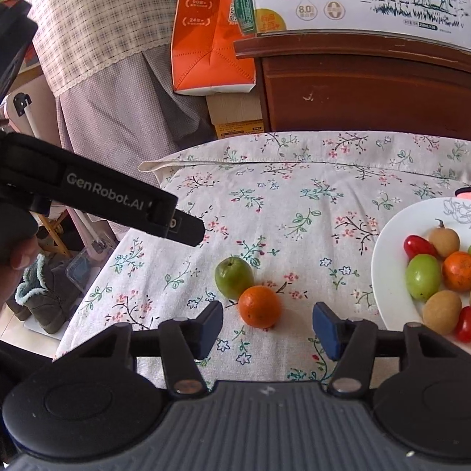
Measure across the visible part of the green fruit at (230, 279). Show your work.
Actual size ≈ 2.9 cm
Endpoints: (219, 291), (247, 263)
Apparent size = √((247 − 219)² + (291 − 263)²) = 40 px
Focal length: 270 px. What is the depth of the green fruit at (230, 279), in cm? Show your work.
Distance from the camera = focal length × actual size ÷ apparent size = 270 × 2.9 ÷ 40 = 19.6 cm
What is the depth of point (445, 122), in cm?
30.2
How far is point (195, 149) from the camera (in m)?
0.390
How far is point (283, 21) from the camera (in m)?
0.296
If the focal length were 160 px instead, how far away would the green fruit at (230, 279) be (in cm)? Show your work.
Distance from the camera = focal length × actual size ÷ apparent size = 160 × 2.9 ÷ 40 = 11.6 cm
